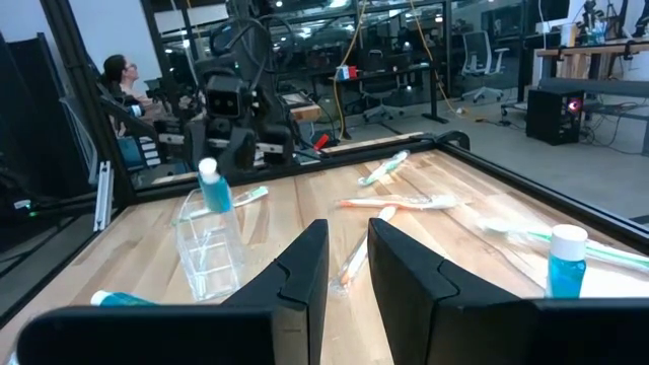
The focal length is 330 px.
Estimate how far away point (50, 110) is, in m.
3.21
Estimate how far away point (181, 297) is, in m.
0.40
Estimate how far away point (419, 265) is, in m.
0.07
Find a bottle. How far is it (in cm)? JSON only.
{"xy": [211, 188], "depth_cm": 36.6}
